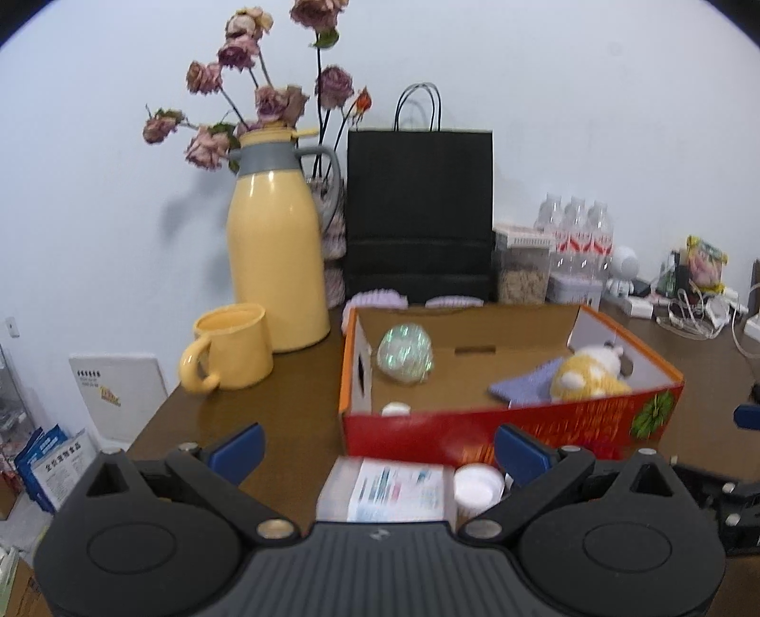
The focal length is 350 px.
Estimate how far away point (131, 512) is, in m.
0.053
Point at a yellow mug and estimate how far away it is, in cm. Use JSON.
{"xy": [231, 348], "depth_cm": 37.6}
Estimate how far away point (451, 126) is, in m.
0.589
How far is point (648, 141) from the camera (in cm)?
55.2
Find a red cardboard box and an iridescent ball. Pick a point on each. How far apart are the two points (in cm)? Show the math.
Red cardboard box: pixel (481, 345), depth ≈ 46.4 cm
Iridescent ball: pixel (404, 352), depth ≈ 37.5 cm
Difference in the image plane ≈ 11.0 cm
Depth difference = 46.4 − 37.5 = 8.9 cm
Total distance = √(difference in the image plane² + depth difference²) = √(11.0² + 8.9²) = 14.1 cm
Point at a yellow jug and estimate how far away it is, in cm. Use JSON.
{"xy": [273, 219], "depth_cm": 41.7}
